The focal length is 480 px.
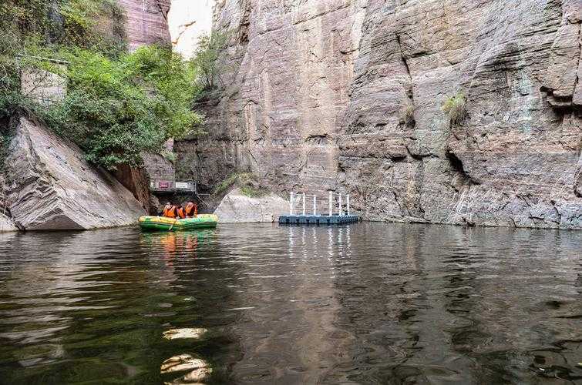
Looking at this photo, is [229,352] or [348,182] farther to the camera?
[348,182]

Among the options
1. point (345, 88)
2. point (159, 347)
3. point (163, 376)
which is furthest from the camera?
point (345, 88)

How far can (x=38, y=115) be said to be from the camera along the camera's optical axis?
23000mm

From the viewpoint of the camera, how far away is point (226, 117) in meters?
41.1

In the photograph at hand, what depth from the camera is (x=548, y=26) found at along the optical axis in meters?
21.4

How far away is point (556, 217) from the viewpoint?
1983 centimetres

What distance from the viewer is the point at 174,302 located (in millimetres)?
5641

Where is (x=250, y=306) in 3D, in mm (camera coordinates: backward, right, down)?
(-5395, -446, 1274)

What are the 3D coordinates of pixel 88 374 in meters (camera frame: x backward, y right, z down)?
(-3.26, -1.36, 1.22)

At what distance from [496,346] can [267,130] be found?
35.3 m

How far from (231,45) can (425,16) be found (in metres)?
19.4

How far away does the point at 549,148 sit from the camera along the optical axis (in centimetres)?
2103

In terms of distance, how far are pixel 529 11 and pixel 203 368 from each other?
24.1m

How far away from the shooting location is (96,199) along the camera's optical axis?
2183 cm

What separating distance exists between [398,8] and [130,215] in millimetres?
20028

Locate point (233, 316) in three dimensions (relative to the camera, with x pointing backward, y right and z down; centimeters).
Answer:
(-496, -58, 127)

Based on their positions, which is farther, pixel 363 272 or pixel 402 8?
pixel 402 8

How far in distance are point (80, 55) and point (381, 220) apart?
67.0 feet

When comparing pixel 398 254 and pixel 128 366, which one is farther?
pixel 398 254

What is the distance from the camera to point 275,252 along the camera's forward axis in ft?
37.8

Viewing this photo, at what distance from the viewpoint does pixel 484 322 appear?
15.2ft

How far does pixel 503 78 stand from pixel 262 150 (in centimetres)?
2001

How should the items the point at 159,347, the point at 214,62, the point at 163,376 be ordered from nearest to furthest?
the point at 163,376
the point at 159,347
the point at 214,62
